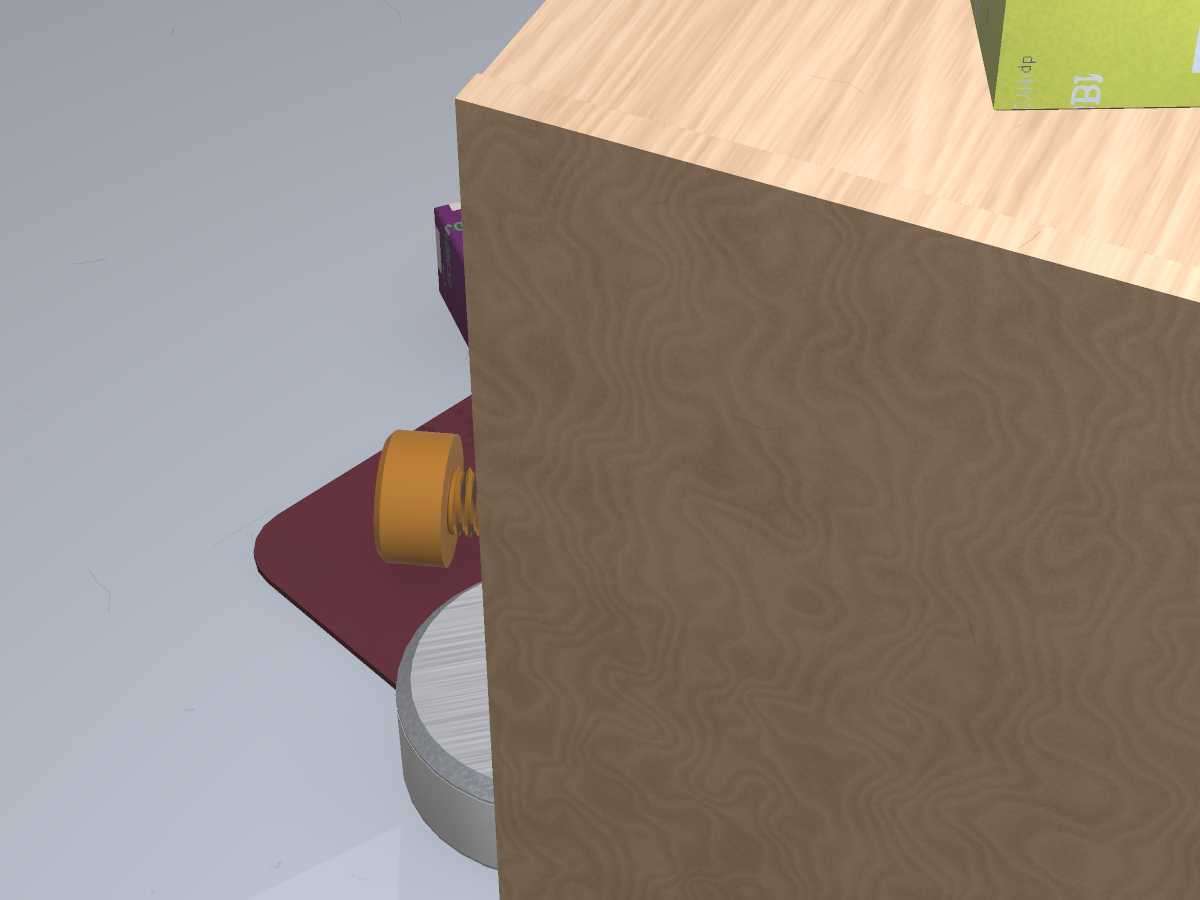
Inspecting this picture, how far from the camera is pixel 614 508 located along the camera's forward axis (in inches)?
17.26

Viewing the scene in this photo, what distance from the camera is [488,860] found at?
0.66m

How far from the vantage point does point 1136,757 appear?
421mm

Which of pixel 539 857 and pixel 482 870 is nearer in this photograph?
pixel 539 857

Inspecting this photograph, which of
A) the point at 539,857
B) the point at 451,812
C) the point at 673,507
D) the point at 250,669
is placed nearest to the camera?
the point at 673,507

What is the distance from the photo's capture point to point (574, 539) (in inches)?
17.64

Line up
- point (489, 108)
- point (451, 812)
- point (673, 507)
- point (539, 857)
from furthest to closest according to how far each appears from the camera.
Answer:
1. point (451, 812)
2. point (539, 857)
3. point (673, 507)
4. point (489, 108)

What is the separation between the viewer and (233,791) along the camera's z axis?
2.252ft

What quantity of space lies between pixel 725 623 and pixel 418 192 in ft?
1.49

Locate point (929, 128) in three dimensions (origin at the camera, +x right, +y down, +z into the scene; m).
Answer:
(0.049, -0.048, 0.389)

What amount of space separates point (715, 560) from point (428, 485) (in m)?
0.29

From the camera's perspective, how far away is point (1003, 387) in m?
0.38

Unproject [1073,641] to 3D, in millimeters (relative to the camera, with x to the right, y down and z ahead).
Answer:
(75, 30, 411)

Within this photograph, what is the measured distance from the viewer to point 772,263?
388 mm

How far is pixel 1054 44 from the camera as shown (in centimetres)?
38.3

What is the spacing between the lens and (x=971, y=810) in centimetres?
44.8

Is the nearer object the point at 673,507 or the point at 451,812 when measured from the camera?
the point at 673,507

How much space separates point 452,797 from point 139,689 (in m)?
0.11

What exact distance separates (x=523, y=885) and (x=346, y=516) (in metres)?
0.25

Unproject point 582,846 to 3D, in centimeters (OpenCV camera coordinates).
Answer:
(-0.3, 7.7, 50.6)

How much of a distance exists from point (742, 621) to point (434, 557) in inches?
11.48

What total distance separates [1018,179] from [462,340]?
0.45m
